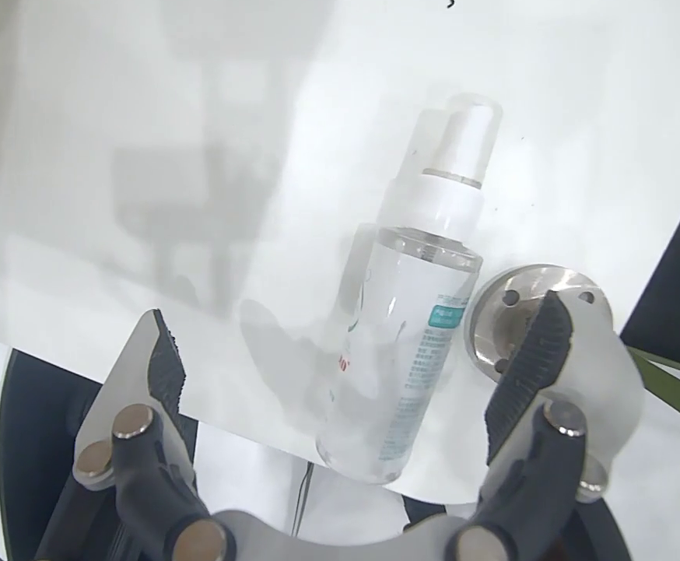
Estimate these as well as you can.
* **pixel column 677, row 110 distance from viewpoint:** 13.5 centimetres
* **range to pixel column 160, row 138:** 16.2 centimetres
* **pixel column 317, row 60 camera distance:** 14.9 centimetres
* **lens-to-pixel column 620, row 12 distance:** 13.2 centimetres
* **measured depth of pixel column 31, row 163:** 17.0 centimetres
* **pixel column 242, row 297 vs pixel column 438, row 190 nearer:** pixel column 438, row 190
